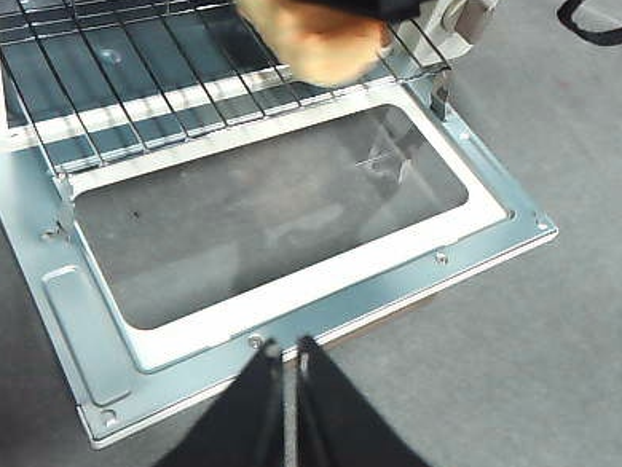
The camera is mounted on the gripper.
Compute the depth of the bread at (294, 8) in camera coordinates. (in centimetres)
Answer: roughly 38.7 cm
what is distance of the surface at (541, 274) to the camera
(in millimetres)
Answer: roughly 477 mm
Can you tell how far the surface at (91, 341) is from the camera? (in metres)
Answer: roughly 0.325 m
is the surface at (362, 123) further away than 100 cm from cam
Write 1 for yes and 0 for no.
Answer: 0
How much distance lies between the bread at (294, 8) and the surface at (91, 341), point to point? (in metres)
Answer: roughly 0.202 m
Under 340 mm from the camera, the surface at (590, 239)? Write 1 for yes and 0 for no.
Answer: 0
